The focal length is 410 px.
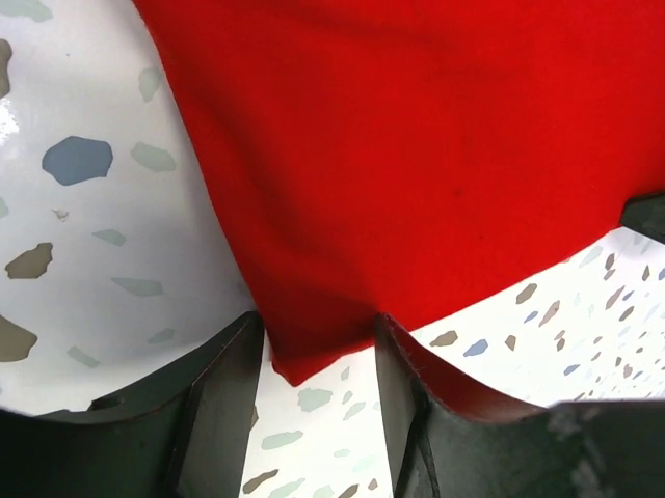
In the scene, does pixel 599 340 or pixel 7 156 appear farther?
pixel 599 340

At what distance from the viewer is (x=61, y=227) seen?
107 mm

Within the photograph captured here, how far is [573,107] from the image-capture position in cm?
16.4

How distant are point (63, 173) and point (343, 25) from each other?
83 millimetres

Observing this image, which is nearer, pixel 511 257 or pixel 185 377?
pixel 185 377

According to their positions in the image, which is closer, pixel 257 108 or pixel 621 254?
pixel 257 108

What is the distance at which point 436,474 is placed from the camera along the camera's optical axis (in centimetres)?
6.1

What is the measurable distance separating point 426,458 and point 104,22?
0.371ft

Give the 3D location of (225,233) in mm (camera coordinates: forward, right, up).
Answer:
(125, -35, 6)

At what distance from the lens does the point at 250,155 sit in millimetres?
116

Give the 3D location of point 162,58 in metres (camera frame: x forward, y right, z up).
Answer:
(0.098, -0.043, 0.047)

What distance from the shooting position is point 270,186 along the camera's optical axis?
123 mm

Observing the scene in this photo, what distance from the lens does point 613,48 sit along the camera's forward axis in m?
0.16

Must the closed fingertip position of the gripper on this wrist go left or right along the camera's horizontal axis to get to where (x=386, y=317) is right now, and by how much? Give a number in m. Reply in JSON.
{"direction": "right", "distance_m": 0.024}

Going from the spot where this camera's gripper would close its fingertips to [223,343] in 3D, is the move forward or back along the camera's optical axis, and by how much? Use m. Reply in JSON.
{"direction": "back", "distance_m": 0.042}

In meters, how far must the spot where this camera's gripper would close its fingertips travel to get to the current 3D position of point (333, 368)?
0.05

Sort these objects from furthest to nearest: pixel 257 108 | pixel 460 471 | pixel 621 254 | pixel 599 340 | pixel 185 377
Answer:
pixel 599 340
pixel 621 254
pixel 257 108
pixel 185 377
pixel 460 471

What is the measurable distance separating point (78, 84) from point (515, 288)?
213mm

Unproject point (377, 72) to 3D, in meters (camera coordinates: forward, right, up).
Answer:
(0.122, 0.012, 0.054)

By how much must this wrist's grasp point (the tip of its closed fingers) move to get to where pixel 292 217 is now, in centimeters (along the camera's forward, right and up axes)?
(-1.8, -0.7, 3.6)

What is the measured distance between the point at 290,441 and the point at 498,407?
15.5cm

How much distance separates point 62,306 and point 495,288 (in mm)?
171

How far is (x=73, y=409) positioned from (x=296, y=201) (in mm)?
103

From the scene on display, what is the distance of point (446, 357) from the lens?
22.4cm

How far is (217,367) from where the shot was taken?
9.2 cm

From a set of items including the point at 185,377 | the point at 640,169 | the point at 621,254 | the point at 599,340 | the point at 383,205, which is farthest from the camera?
the point at 599,340

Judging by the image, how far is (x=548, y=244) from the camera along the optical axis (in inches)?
7.63
